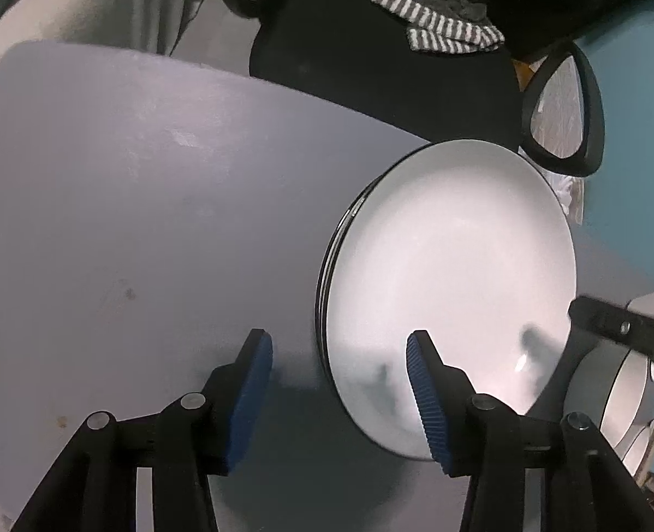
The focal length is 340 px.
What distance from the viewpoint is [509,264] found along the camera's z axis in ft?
0.63

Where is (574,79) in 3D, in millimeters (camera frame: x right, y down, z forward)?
(690, -513, 634)

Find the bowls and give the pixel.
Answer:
(634, 373)

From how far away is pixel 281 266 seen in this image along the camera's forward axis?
0.17 metres

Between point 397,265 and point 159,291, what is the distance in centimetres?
12.5

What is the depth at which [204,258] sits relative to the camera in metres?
0.16

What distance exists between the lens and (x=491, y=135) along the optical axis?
467 mm

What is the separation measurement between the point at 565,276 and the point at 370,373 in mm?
140

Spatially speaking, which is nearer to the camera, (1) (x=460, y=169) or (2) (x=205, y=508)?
(2) (x=205, y=508)

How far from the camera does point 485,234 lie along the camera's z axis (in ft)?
0.61

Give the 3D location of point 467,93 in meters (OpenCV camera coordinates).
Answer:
(0.228, -0.280, 0.458)

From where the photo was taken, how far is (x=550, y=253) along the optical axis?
179 mm

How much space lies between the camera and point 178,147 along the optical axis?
0.16 meters

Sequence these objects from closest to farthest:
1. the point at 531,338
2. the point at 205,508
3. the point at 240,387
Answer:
the point at 205,508 < the point at 240,387 < the point at 531,338

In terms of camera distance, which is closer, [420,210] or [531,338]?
[420,210]

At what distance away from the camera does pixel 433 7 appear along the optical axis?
0.42m

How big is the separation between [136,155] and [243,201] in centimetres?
6.7

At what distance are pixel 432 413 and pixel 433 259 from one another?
11.0 cm
